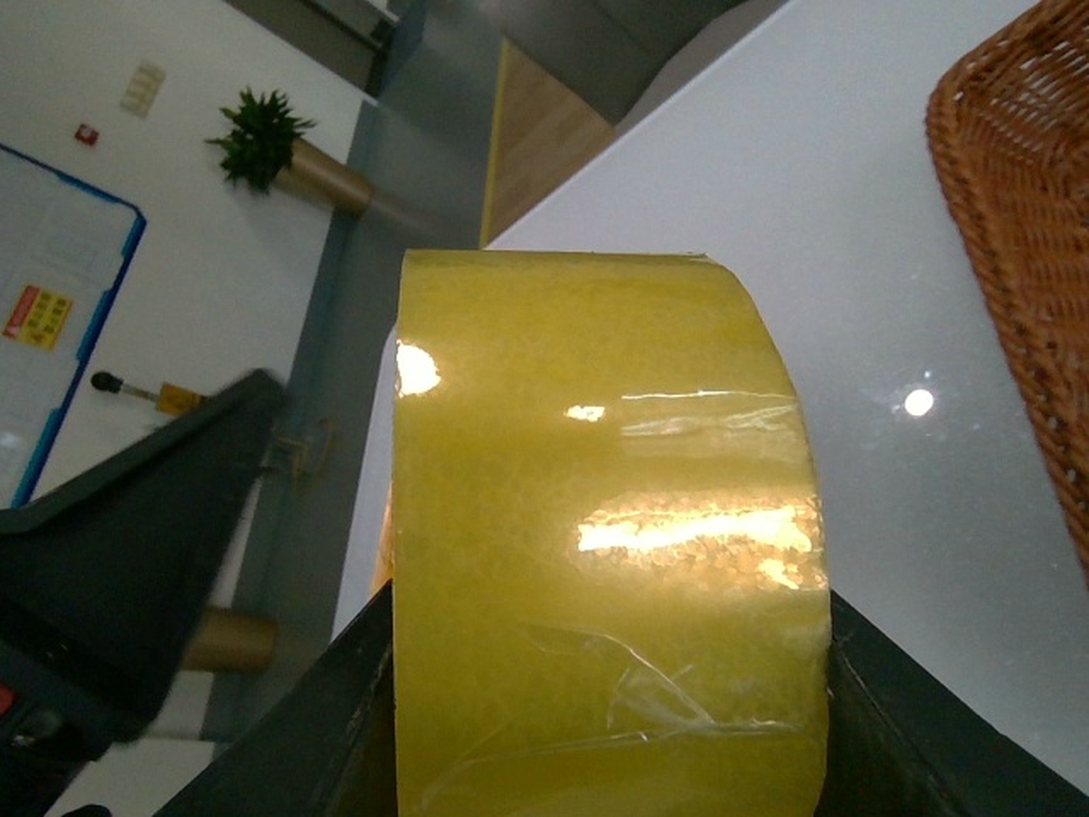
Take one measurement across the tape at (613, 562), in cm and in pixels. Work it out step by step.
Physical size ≈ 4.8 cm
Opposite edges: (393, 533), (822, 533)
Apparent size = 822 - 393 = 429 px
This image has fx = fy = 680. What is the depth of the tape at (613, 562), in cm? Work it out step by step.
Depth = focal length * physical size / apparent size = 680 * 4.8 / 429 = 7.6 cm
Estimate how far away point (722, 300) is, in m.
0.092
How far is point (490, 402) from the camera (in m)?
0.078
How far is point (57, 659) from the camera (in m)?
0.142
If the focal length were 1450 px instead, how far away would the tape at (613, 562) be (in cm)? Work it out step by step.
Depth = focal length * physical size / apparent size = 1450 * 4.8 / 429 = 16.2 cm
